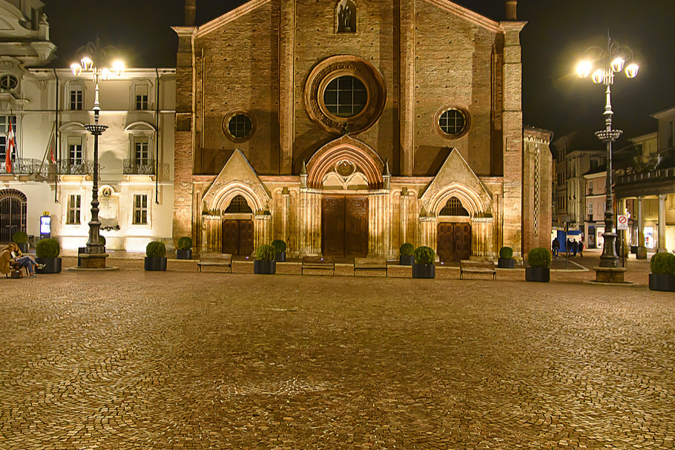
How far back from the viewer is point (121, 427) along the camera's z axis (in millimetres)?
5578

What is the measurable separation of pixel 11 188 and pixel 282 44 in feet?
67.5

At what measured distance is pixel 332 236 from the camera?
29.7m

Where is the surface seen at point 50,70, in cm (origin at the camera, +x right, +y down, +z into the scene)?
(-1855, -998, 3345)

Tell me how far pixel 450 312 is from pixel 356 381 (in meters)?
6.11

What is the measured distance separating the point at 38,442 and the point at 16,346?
4173 mm

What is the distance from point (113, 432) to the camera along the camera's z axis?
5.45 metres

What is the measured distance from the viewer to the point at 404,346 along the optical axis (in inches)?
365

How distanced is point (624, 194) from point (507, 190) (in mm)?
20580

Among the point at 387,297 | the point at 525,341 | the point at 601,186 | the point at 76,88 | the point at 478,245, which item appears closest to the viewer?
the point at 525,341

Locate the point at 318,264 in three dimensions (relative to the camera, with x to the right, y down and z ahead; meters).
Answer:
(-0.83, 1.70, 23.33)

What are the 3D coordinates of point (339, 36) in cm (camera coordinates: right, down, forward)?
(9, -1037, 2921)

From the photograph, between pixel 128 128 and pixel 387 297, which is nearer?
pixel 387 297

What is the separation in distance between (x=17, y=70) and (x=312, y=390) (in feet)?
119

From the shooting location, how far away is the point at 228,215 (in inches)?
1156

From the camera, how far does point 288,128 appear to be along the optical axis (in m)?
28.8

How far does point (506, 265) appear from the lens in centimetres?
2686

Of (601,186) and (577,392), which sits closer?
(577,392)

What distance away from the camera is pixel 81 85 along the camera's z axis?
33863 mm

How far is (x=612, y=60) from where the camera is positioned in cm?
2021

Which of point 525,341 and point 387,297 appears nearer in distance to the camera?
point 525,341

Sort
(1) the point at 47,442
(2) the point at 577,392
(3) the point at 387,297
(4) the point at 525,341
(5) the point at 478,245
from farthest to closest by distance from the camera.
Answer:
(5) the point at 478,245 > (3) the point at 387,297 > (4) the point at 525,341 > (2) the point at 577,392 > (1) the point at 47,442

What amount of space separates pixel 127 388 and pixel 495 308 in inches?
379
